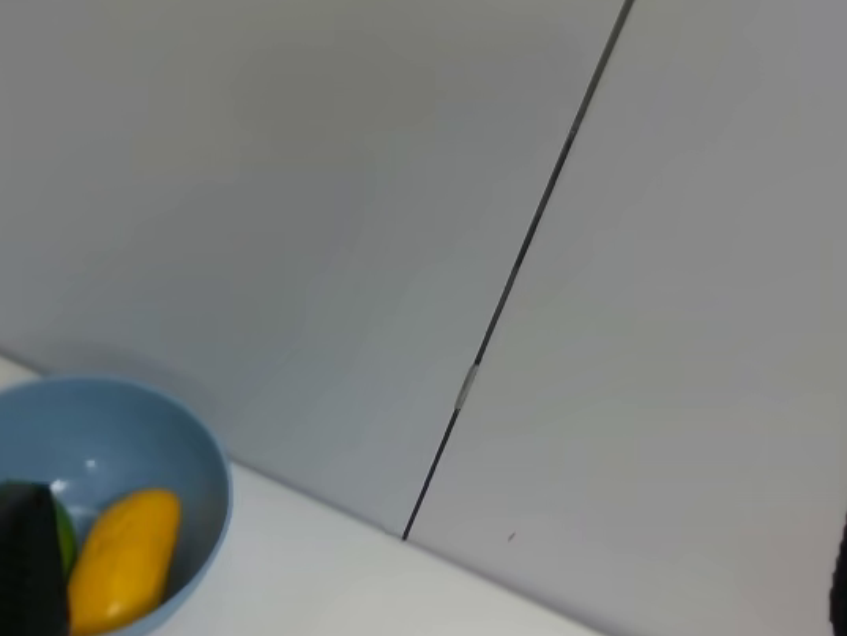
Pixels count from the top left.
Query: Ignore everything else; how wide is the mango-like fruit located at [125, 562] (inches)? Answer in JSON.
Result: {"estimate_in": 2.2}
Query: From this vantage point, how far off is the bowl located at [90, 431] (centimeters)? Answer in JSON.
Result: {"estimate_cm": 69.1}
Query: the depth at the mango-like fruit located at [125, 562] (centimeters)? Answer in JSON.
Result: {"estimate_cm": 61.0}
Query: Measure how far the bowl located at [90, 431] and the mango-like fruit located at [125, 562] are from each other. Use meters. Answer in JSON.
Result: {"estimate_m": 0.121}
